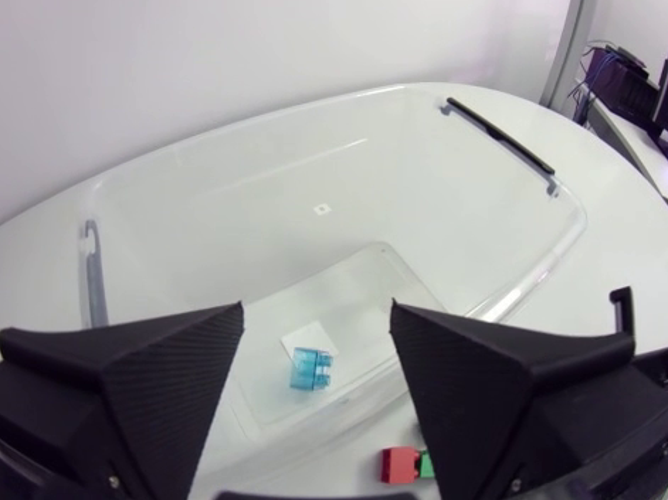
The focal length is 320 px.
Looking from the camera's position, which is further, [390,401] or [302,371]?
[302,371]

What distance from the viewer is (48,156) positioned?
0.35m

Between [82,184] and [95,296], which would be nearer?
[95,296]

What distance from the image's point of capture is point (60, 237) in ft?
1.12

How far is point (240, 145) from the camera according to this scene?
19.9 centimetres

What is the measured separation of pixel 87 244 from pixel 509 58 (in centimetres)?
116.0

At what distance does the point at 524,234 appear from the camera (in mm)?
217

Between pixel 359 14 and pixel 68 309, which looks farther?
pixel 359 14

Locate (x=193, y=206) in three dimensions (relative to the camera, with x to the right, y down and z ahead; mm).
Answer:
(-98, -30, 207)

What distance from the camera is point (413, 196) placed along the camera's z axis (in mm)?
311

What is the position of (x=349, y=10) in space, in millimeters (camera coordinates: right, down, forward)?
(35, -437, 470)

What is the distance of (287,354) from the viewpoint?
28.2cm

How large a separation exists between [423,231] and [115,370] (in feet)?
1.21

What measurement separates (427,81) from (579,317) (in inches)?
25.67

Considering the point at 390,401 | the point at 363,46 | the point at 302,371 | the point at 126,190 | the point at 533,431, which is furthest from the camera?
the point at 363,46

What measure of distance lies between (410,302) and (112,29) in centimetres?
53.0

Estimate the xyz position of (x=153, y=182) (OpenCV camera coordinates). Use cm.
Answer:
(-11.5, -4.2, 17.9)

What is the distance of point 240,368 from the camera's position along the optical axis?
0.27 m

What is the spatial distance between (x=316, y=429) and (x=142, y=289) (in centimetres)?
16.0

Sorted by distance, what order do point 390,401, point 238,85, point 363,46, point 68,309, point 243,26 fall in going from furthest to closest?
point 363,46 > point 238,85 > point 243,26 > point 68,309 > point 390,401

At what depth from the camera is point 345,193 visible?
28.2 cm

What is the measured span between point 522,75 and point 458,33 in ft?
1.59

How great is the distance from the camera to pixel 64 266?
1.030 ft
